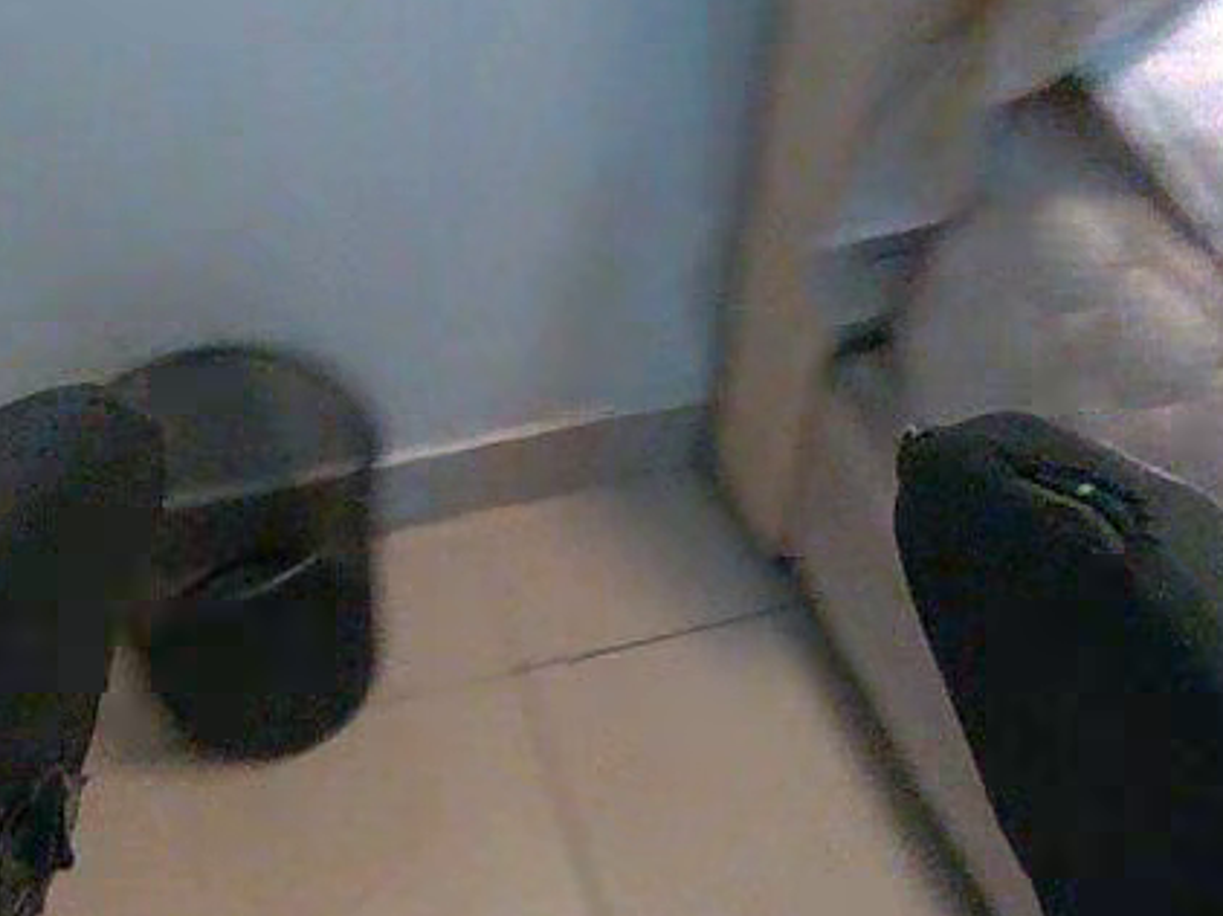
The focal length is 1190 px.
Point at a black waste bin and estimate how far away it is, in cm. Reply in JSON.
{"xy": [259, 627], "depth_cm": 86.5}
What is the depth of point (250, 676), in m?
0.89
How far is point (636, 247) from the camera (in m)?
0.99
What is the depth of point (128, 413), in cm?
9.7
